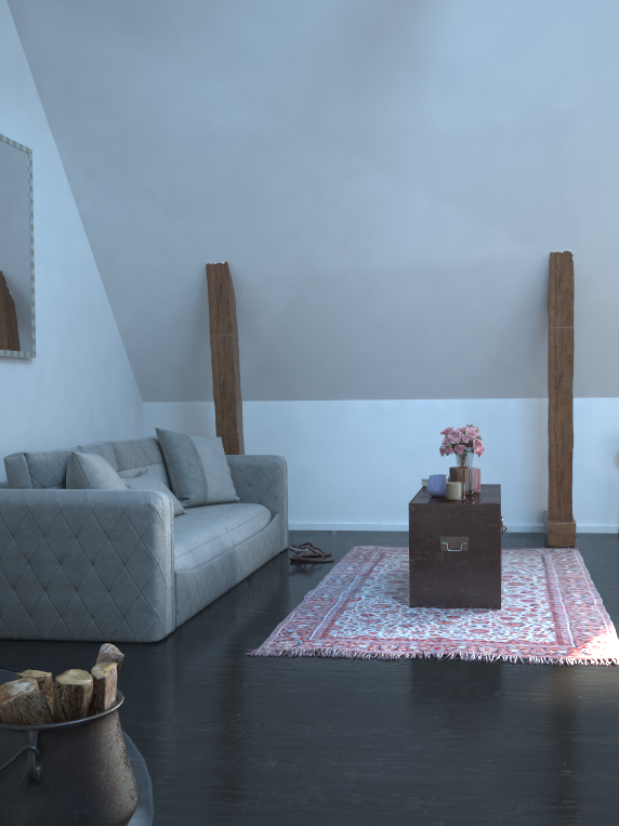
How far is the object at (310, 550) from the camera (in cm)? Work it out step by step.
Edge pixels: (289, 554), (331, 554)
Physical size ≈ 25.7 cm
Apparent size = 331 - 289 = 42 px
Focal length ≈ 960 px
Depth = focal length * physical size / apparent size = 960 * 25.7 / 42 = 587.4 cm
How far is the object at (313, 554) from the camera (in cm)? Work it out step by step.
Edge pixels: (289, 553), (331, 554)
Physical size ≈ 25.1 cm
Apparent size = sqrt((331 - 289)^2 + (554 - 553)^2) = 42 px
Depth = focal length * physical size / apparent size = 960 * 25.1 / 42 = 573.7 cm
